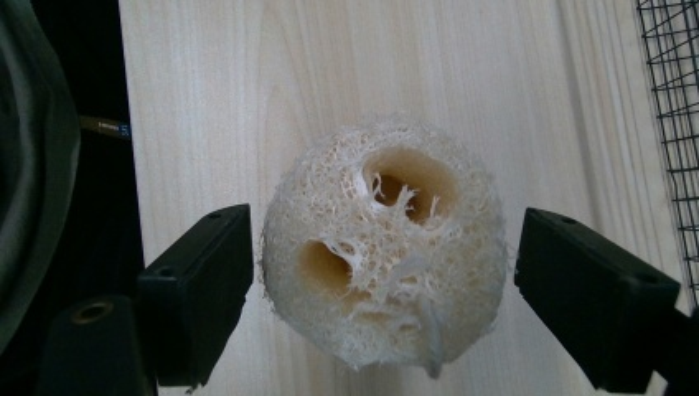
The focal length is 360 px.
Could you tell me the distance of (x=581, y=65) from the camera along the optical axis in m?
0.171

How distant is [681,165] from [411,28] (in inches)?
5.56

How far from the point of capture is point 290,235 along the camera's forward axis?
0.087 metres

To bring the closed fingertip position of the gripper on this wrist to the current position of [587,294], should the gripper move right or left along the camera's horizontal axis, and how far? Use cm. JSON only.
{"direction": "right", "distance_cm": 4.0}

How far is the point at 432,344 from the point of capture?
7.9cm

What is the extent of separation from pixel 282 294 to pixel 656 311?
0.074 meters

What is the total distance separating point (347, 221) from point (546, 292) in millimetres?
51

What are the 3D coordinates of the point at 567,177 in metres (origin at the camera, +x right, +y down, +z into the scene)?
(0.103, -0.010, 0.167)

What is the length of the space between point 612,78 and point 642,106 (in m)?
0.019

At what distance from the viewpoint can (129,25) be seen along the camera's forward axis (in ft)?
0.550

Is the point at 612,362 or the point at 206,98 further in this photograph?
the point at 206,98

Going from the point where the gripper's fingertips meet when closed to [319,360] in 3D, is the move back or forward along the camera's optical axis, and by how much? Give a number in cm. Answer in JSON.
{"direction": "forward", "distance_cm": 4.7}

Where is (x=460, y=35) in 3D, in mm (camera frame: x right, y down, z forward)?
(54, -78, 171)

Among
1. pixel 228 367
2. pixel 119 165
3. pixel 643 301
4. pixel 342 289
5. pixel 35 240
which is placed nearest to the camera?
pixel 643 301

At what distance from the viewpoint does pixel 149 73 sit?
167 mm

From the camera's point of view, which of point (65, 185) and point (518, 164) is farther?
point (65, 185)

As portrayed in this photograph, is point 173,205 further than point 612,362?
Yes

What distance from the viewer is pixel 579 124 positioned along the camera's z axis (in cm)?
16.9

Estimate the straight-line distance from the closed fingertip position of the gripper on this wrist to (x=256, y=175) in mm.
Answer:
75

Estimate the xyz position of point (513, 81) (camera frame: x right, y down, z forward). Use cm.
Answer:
(7.8, -5.5, 17.0)

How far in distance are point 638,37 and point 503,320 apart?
0.151 metres

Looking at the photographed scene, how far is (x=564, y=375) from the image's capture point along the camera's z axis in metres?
0.160

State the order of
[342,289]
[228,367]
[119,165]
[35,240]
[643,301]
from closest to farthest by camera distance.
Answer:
1. [643,301]
2. [342,289]
3. [228,367]
4. [35,240]
5. [119,165]

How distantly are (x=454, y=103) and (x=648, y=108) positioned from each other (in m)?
0.094

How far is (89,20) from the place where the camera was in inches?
10.28

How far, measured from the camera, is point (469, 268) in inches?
3.23

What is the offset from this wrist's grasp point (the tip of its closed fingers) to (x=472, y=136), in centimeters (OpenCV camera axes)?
(4.9, -3.5, 5.5)
